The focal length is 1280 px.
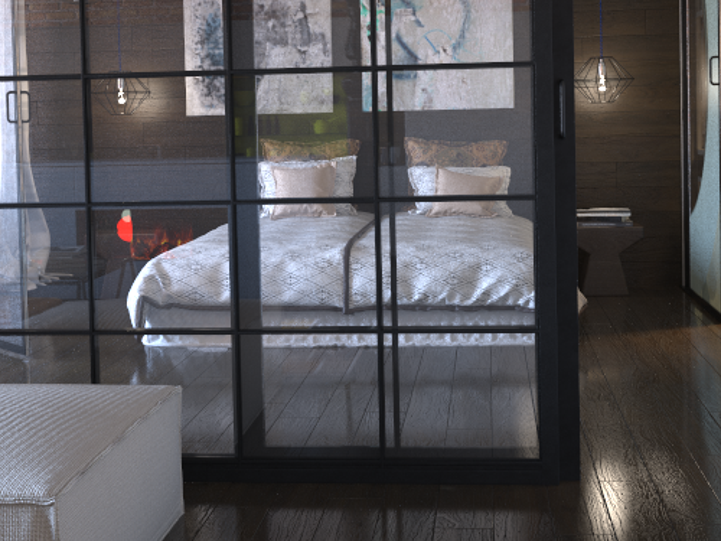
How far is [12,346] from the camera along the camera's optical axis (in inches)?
150

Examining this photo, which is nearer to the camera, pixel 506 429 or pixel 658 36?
pixel 506 429

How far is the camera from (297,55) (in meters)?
3.61

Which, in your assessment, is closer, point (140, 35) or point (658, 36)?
point (140, 35)

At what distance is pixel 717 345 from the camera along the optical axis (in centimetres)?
578

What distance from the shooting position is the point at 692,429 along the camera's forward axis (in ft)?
14.0

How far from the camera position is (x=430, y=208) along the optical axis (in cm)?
363

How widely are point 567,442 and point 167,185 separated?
1363 millimetres

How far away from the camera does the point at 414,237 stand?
364 cm

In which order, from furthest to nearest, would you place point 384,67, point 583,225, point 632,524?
point 583,225 > point 384,67 > point 632,524

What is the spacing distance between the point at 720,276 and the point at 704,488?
298cm

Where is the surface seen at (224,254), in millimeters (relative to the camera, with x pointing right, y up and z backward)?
(-395, 47, -3704)

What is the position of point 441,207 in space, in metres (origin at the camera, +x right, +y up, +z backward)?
(0.23, 0.18, -3.63)

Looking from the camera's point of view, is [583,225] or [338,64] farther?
[583,225]

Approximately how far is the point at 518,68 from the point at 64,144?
1.33 metres

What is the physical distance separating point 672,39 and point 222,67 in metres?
4.62

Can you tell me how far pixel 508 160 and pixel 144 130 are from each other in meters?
1.05

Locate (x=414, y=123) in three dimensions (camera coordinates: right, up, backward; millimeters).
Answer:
(153, 417, -3606)

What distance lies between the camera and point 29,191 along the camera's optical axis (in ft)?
12.3

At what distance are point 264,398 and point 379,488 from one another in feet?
1.37

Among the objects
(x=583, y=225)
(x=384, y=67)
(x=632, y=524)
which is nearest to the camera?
(x=632, y=524)

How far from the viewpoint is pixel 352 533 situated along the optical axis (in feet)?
10.8

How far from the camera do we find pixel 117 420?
302 centimetres
